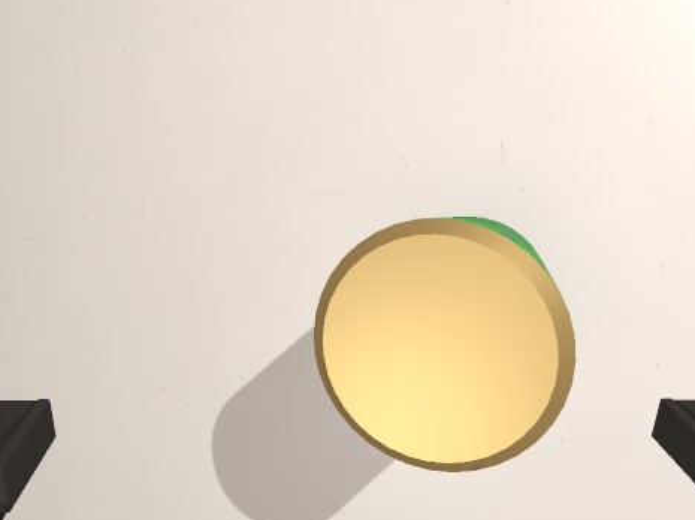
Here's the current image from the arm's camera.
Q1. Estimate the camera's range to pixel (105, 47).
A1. 12.1 in

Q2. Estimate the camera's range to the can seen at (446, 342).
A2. 5.7 in

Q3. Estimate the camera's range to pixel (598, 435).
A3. 9.9 in

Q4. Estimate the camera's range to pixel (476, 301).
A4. 5.5 in

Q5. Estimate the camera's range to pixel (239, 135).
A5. 11.3 in

